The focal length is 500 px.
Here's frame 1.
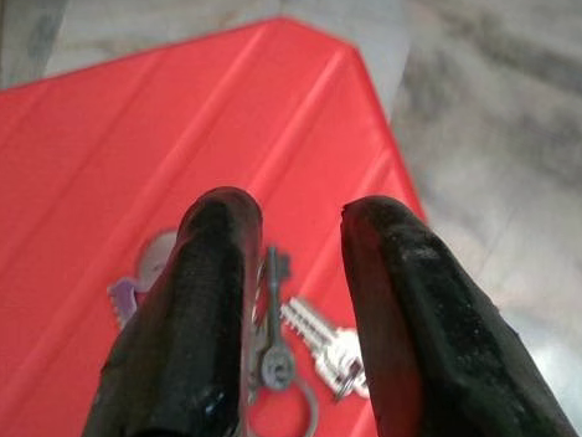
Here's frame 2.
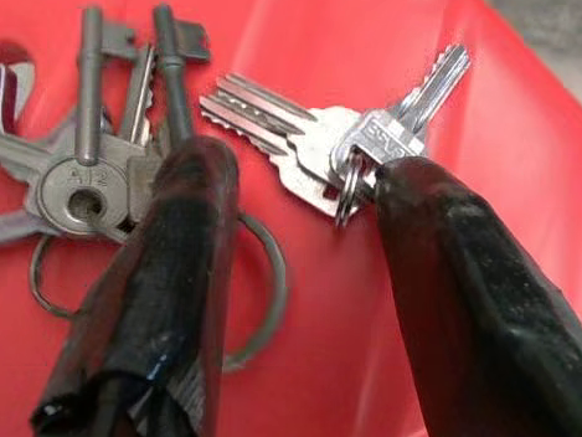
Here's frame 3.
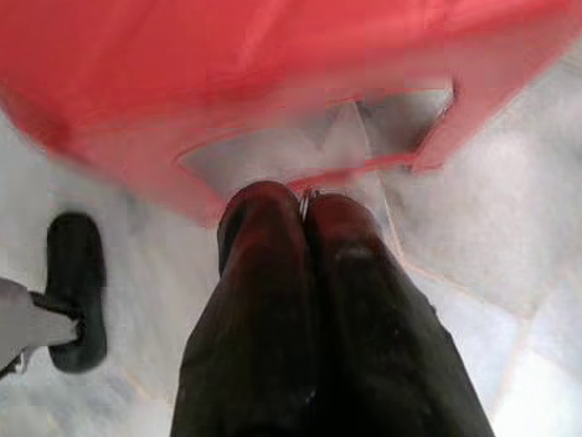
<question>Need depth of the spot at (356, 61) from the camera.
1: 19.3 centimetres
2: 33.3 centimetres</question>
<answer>1</answer>
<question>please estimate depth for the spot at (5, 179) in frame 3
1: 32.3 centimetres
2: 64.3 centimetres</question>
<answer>2</answer>
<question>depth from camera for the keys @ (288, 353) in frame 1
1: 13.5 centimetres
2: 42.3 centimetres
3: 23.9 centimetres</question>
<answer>3</answer>
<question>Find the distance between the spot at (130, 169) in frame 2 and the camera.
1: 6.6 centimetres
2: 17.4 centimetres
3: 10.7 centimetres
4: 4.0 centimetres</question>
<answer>3</answer>
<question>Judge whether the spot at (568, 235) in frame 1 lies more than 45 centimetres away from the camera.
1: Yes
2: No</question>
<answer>1</answer>
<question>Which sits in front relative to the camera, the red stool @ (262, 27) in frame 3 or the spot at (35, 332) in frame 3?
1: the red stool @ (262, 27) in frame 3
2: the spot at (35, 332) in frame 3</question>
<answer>1</answer>
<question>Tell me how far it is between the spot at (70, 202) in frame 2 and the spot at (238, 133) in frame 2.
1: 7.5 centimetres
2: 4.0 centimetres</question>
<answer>2</answer>
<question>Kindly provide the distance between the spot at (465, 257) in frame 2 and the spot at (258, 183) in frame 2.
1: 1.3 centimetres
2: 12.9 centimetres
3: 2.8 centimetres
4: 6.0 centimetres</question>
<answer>4</answer>
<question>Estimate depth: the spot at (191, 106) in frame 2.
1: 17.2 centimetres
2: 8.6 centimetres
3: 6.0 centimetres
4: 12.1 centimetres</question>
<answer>4</answer>
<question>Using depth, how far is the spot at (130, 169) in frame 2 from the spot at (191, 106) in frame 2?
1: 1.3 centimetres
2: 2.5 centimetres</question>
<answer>2</answer>
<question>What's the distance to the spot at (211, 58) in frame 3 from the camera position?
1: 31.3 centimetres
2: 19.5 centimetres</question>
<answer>2</answer>
